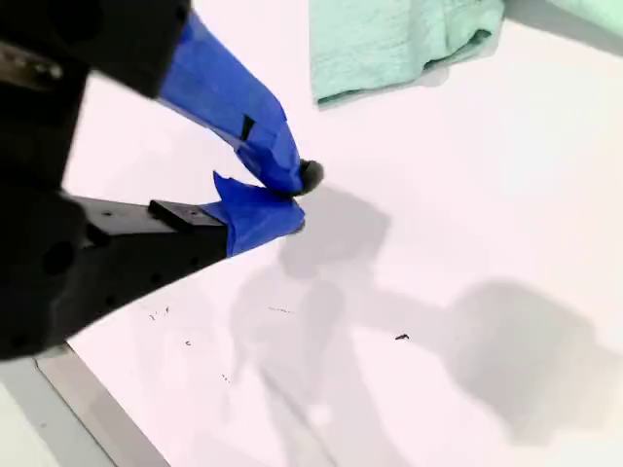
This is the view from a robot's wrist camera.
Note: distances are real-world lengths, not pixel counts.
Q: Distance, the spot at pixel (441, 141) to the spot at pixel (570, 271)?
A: 0.05 m.
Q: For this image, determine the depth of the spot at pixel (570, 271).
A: 0.10 m.
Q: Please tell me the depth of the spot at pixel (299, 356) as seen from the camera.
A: 0.16 m.
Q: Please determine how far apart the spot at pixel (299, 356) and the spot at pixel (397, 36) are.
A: 0.12 m.
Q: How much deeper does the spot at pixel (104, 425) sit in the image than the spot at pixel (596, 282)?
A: 0.16 m.
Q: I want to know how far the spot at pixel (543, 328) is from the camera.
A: 0.11 m.
